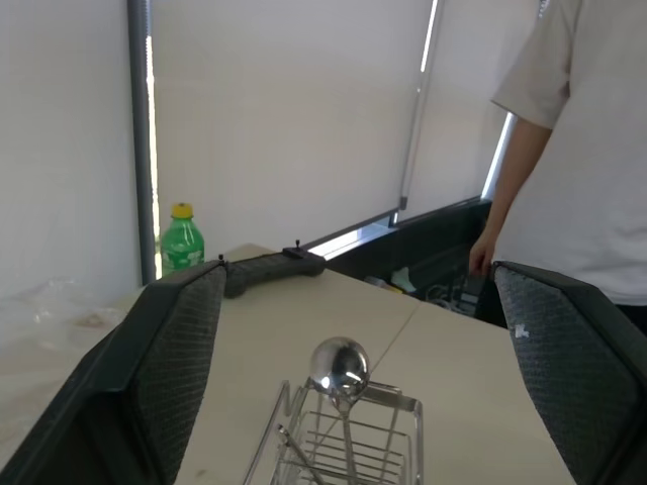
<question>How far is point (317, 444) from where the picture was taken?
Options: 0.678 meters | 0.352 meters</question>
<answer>0.352 meters</answer>
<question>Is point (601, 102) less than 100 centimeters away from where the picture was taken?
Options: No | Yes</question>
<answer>Yes</answer>
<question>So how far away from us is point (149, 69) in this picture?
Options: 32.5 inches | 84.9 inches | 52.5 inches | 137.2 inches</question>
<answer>32.5 inches</answer>
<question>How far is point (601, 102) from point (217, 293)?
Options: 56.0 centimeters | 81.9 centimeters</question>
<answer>81.9 centimeters</answer>
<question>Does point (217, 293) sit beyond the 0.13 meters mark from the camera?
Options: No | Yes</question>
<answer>No</answer>
